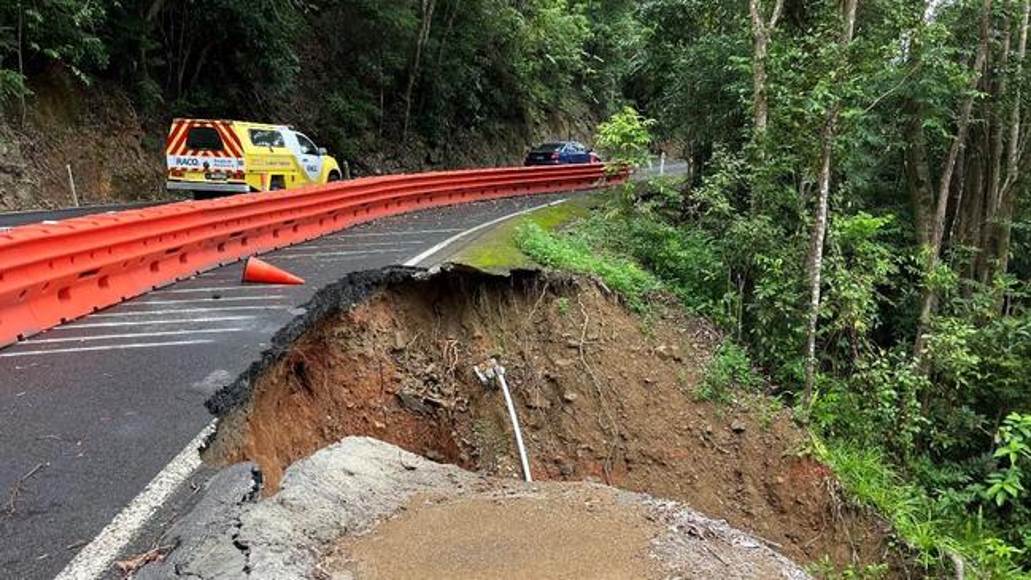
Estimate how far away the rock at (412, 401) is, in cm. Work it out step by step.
Edges: (396, 396), (432, 409)
Real size ≈ 40.7 cm
Size in the image = √((432 - 396)² + (409 - 396)²) = 38 px
Focal length ≈ 760 px
Depth = focal length · real size / size in the image = 760 · 40.7 / 38 = 814.0 cm
